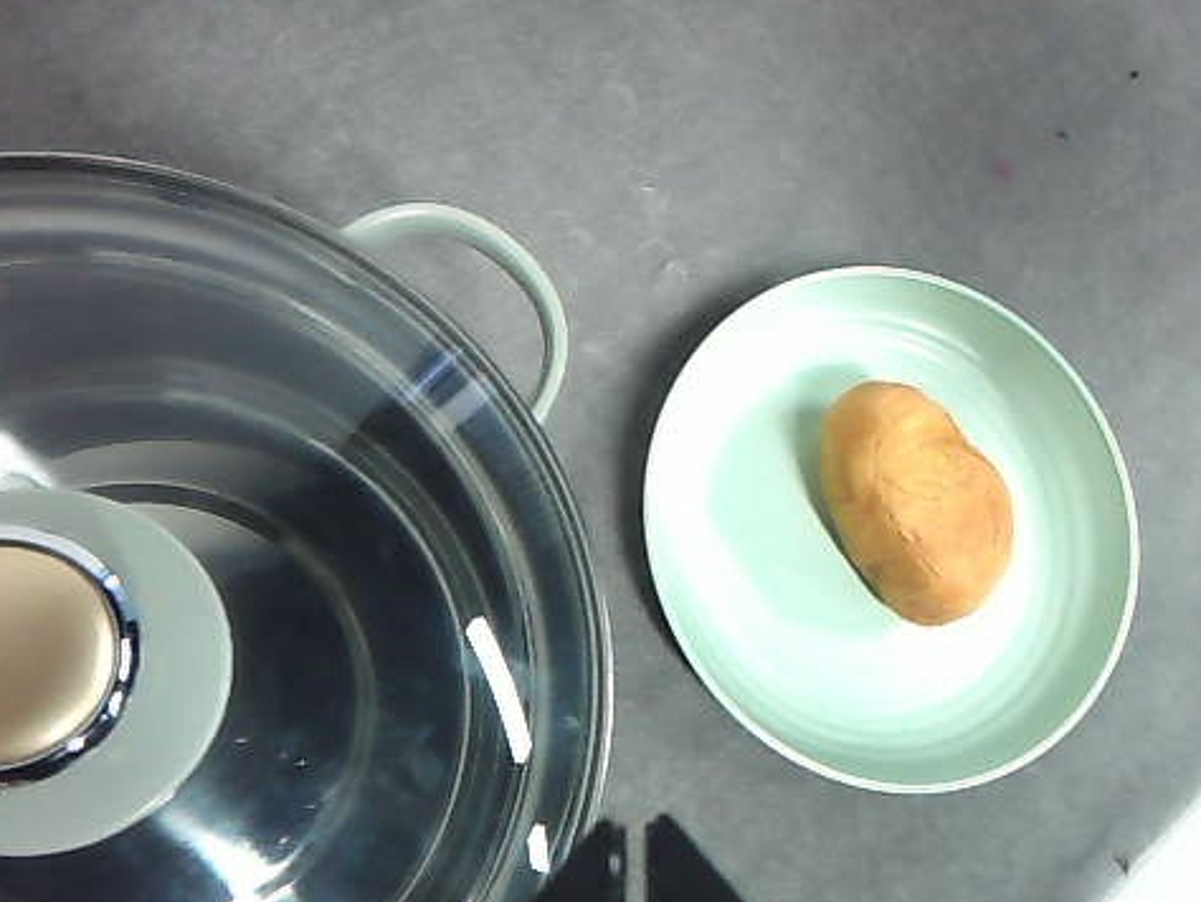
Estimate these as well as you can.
Query: Which object is smaller, the green plate at (875, 700) or the potato at (918, 505), in terms of real physical size?
Result: the potato
Query: Toward the potato at (918, 505) in the image: is the green plate at (875, 700) moved up or down?
Result: up
